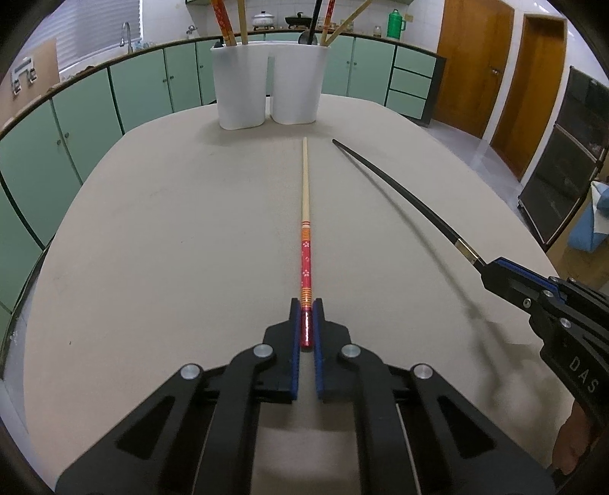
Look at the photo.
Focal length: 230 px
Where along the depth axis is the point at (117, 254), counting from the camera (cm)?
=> Close to 14.3 cm.
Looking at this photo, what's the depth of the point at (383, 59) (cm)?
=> It's 145.4 cm away.
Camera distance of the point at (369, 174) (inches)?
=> Approximately 8.7 in.
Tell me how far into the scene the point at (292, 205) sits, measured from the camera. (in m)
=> 0.183 m or so.
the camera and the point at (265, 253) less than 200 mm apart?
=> Yes.
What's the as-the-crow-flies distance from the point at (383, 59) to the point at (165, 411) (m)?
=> The distance is about 2.321 m.
